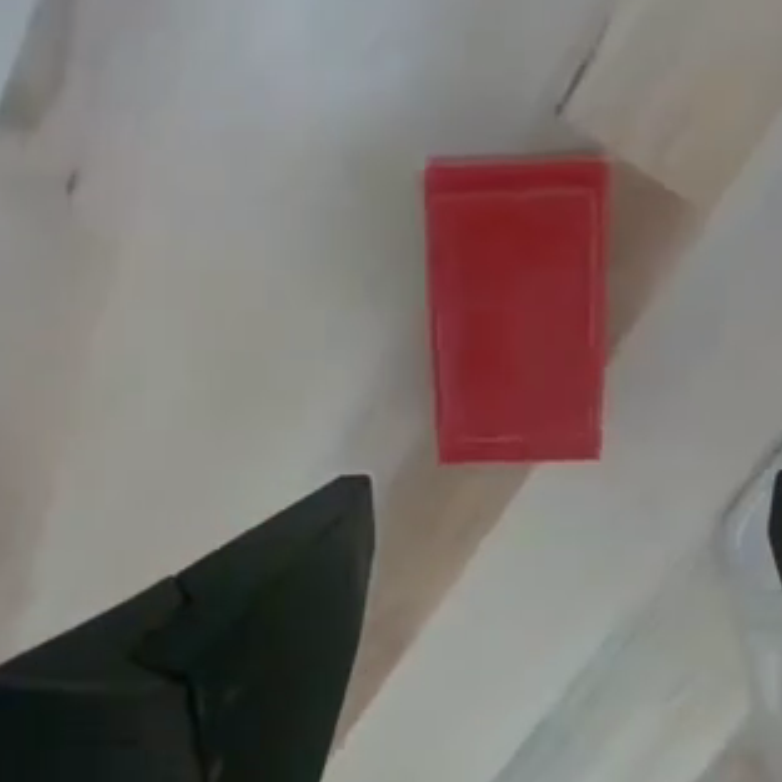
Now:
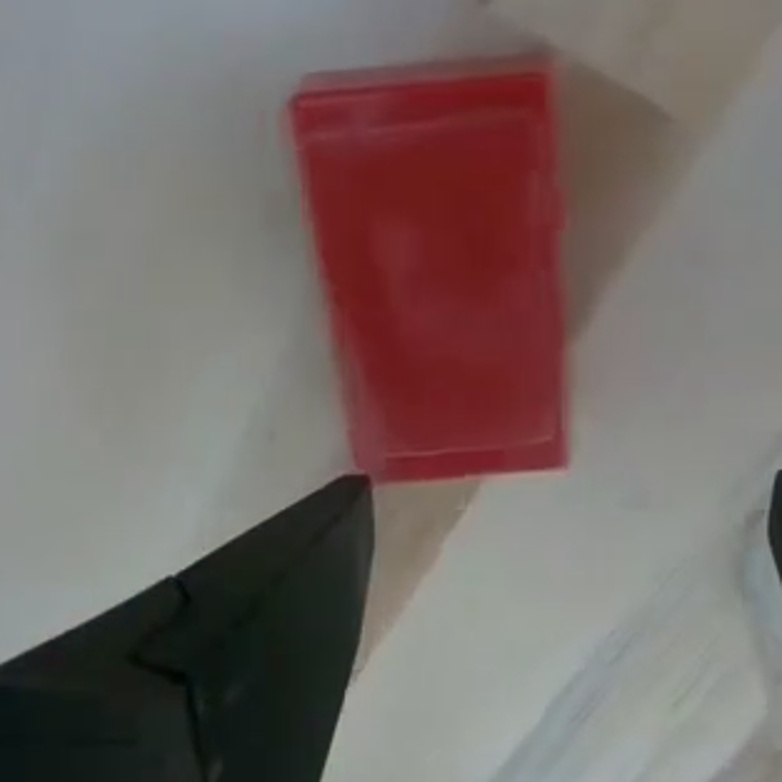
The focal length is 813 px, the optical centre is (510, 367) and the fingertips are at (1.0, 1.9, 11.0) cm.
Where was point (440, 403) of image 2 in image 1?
[512, 398]
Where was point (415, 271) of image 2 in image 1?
[499, 299]
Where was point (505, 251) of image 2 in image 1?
[567, 287]
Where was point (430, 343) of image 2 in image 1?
[507, 352]
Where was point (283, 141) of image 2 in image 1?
[414, 203]
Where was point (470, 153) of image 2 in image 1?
[547, 215]
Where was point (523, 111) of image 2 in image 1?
[585, 188]
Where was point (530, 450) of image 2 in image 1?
[576, 443]
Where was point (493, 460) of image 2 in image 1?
[547, 449]
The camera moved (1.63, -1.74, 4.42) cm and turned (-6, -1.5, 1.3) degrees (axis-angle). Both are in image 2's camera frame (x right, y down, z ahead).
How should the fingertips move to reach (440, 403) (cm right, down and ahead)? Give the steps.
Same point in image 1: (512, 398)
Lens distortion: small
With the camera's turn undone = (512, 398) rotated by (6, 1.5, -1.3) degrees = (533, 312)
Disparity in x = 533 - 440 = 93 px
Pixels from centre = 533 - 510 = 23 px
Depth = (focal length · move right - pixels from centre · move ahead) / disparity = (813 · 1.63 - 23 · 4.42) / 93 = (1325.19 - 101.66) / 93 = 1223.53 / 93 = 13.2 cm
Right of the camera = (x - centre x) · depth / focal length = (440 - 510) · 13.2 / 813 = -1.1 cm
Down from the camera = (y - centre y) · depth / focal length = (403 - 367) · 13.2 / 813 = 0.6 cm
Offset = (right, down, depth) - fingertips = (-1.1, 0.6, 13.2) - (1.0, 1.9, 11.0) = (-2.1, -1.3, 2.2) cm
Between the fingers? no
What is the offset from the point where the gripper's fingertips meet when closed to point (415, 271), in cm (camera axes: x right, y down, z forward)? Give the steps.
Same point in image 1: (499, 299)
Lens distortion: small
With the camera's turn undone = (499, 299) rotated by (6, 1.5, -1.3) degrees = (518, 212)
Disparity in x = 518 - 415 = 103 px
Pixels from centre = 518 - 510 = 8 px
Depth = (focal length · move right - pixels from centre · move ahead) / disparity = (813 · 1.63 - 8 · 4.42) / 103 = (1325.19 - 35.36) / 103 = 1289.83 / 103 = 12.5 cm
Right of the camera = (x - centre x) · depth / focal length = (415 - 510) · 12.5 / 813 = -1.5 cm
Down from the camera = (y - centre y) · depth / focal length = (271 - 367) · 12.5 / 813 = -1.5 cm
Offset = (right, down, depth) - fingertips = (-1.5, -1.5, 12.5) - (1.0, 1.9, 11.0) = (-2.5, -3.4, 1.5) cm
Between the fingers? no
